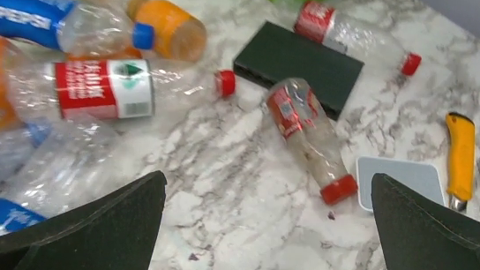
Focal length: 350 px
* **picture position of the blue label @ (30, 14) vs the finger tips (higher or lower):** higher
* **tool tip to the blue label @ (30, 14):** 37.9 cm
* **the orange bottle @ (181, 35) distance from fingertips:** 33.9 cm
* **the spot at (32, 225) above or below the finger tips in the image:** below
